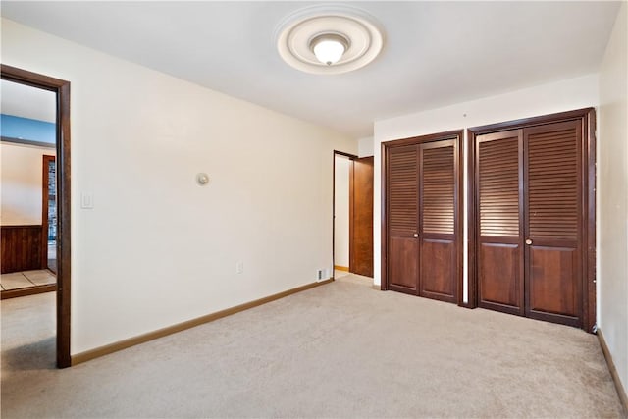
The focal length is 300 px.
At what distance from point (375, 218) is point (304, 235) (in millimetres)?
1029

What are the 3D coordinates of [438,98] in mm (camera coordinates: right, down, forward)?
(1377, -1230, 3297)

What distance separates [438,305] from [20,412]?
357 centimetres

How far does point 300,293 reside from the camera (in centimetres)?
394

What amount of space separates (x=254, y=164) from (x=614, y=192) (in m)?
3.13

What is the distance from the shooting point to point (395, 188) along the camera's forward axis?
4000mm

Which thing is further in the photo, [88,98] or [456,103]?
[456,103]

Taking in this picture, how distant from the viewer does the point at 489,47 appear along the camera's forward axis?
7.35 ft

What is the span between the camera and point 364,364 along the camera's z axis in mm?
2143

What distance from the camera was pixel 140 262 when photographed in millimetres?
2527

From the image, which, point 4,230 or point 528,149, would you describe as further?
point 4,230

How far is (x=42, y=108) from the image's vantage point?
11.8 feet

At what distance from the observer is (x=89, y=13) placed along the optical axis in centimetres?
186

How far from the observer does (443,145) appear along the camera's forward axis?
11.8ft

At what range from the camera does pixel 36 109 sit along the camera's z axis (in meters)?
3.62

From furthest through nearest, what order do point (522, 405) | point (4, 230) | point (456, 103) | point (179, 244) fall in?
1. point (4, 230)
2. point (456, 103)
3. point (179, 244)
4. point (522, 405)

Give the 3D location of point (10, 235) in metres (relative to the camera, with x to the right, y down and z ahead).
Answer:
(-4.87, 0.41, 4.76)

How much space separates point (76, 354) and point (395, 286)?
11.1 ft

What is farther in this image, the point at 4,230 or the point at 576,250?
the point at 4,230

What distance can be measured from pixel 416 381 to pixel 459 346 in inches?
27.7

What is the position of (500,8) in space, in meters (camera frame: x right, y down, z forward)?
(1.14, -1.22, 1.81)

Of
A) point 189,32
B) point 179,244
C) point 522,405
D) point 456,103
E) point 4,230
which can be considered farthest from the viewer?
point 4,230

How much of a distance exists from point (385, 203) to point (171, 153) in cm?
270
